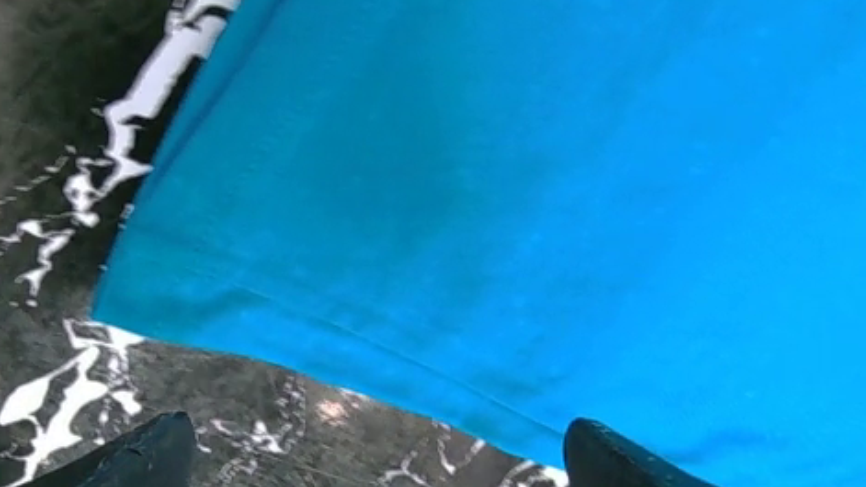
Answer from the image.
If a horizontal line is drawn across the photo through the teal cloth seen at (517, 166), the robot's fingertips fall below it.
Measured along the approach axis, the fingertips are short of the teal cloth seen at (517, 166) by 5.9 cm.
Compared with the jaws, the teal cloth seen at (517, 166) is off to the right.
